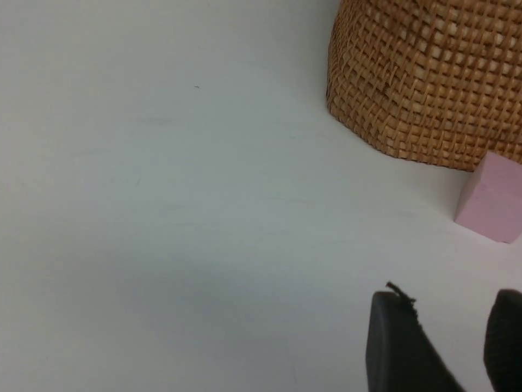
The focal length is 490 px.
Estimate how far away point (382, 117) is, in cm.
31.6
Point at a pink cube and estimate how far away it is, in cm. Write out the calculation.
Pixel: (498, 197)
Edges: (484, 236), (517, 163)
Size in pixels = sqrt((517 - 484)^2 + (236 - 163)^2) = 80 px
True size: about 4.7 cm
Distance from the camera = focal length * true size / size in pixels = 490 * 4.7 / 80 = 28.8 cm
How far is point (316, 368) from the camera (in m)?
0.22
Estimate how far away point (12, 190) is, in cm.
25.9
